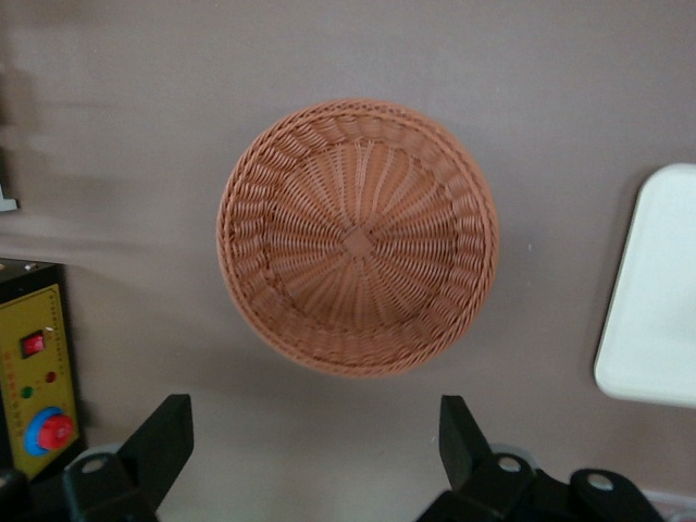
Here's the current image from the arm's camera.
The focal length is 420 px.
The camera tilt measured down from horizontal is 74°.
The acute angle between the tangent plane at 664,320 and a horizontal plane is 1°.
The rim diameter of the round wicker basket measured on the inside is 275 millimeters.
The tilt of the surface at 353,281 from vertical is 88°.
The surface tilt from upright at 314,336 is 28°.
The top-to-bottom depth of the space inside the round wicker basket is 42 millimeters.
